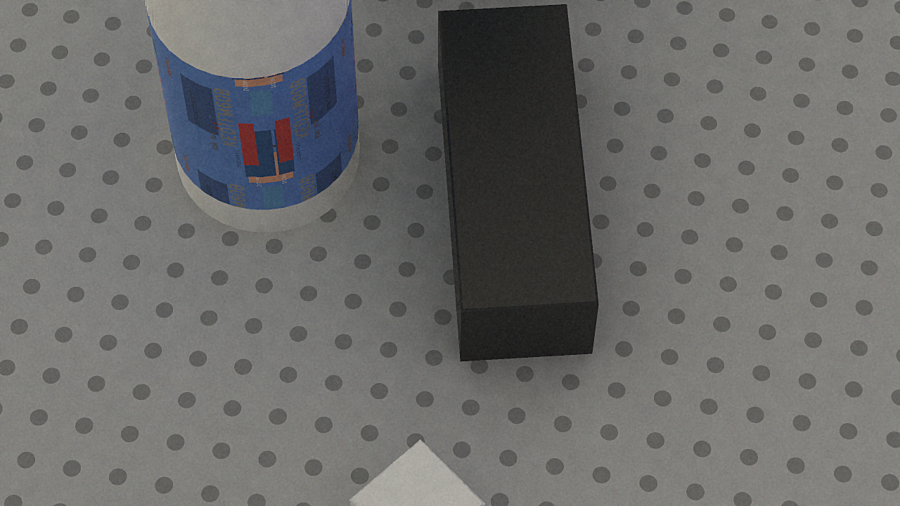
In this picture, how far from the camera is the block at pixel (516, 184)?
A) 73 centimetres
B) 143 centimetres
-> A
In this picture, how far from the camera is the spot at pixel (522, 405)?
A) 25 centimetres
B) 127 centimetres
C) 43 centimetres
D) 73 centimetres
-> D
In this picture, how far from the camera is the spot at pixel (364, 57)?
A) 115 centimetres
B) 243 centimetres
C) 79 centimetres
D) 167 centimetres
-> C
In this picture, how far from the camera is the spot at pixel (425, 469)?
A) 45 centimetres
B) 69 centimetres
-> B
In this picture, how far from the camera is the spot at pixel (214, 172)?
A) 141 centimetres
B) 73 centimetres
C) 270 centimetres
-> B
